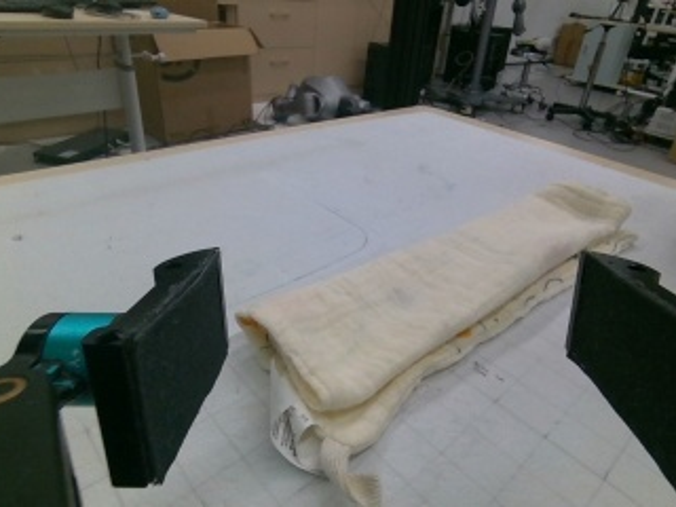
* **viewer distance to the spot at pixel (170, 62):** 2.132 metres
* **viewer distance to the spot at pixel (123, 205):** 0.334 metres
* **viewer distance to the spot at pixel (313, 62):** 3.027 metres
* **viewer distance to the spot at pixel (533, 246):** 0.277 metres
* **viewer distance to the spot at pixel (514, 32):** 3.421 metres
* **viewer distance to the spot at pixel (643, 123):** 3.070 metres
